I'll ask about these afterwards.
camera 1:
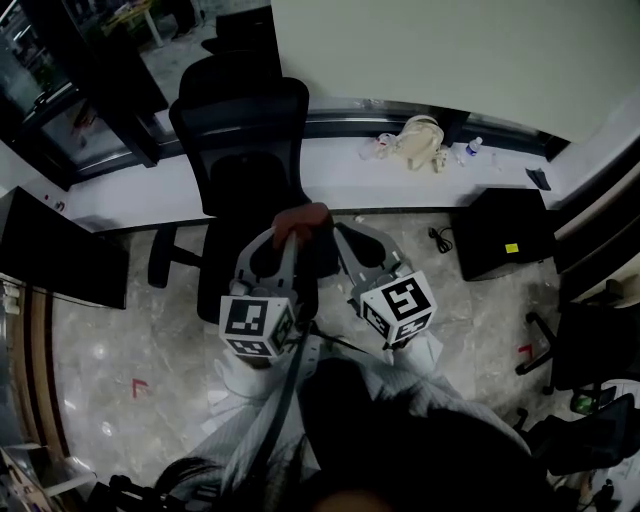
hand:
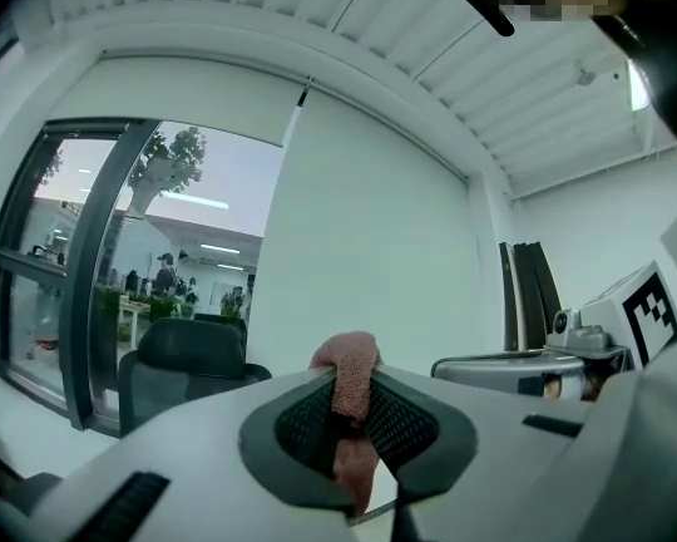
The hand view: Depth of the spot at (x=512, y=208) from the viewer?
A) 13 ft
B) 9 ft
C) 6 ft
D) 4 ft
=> C) 6 ft
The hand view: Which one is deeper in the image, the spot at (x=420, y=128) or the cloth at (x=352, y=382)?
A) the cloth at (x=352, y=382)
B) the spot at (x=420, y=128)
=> B) the spot at (x=420, y=128)
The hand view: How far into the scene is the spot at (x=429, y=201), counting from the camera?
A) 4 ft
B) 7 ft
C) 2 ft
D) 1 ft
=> A) 4 ft
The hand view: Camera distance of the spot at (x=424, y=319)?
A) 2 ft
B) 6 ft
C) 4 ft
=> C) 4 ft
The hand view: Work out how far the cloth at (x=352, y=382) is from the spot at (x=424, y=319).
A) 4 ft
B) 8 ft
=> A) 4 ft
